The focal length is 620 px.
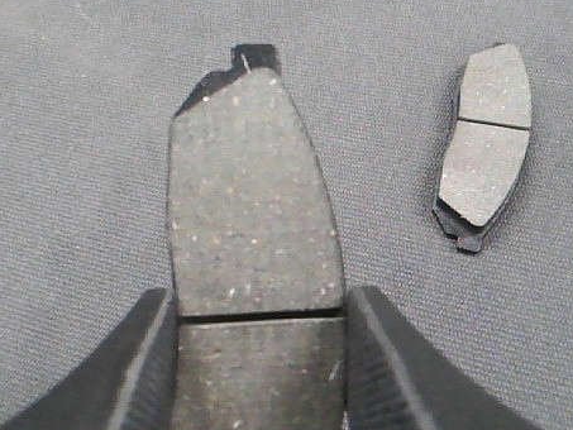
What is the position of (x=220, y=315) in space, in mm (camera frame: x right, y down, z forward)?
(-12, 19, 117)

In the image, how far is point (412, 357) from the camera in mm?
93

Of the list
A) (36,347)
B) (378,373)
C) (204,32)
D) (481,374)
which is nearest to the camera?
(378,373)

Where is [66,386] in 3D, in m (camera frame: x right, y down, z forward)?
(-0.028, 0.022, 0.081)

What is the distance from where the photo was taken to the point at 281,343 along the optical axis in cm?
11.8

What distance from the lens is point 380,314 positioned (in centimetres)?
10.6

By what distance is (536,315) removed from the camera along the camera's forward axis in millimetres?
272

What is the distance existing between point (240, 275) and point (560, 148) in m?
0.235

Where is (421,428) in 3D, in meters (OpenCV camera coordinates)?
(0.016, 0.025, 0.078)

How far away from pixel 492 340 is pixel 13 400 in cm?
20.9

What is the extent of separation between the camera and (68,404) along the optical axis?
0.255ft

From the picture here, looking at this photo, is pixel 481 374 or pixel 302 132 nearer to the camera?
pixel 302 132

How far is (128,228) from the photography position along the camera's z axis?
308 millimetres

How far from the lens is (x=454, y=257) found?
0.936ft

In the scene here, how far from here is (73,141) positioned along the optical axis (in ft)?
1.090

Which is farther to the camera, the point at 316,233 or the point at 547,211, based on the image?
the point at 547,211

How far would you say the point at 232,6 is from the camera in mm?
361

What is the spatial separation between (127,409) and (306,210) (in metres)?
0.053

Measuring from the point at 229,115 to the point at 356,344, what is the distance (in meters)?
0.049

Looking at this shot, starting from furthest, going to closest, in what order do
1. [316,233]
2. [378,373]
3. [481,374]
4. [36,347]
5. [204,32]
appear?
[204,32] → [36,347] → [481,374] → [316,233] → [378,373]

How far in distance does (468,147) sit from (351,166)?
0.055 meters

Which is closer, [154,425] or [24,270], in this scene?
[154,425]

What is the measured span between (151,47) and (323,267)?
0.892ft
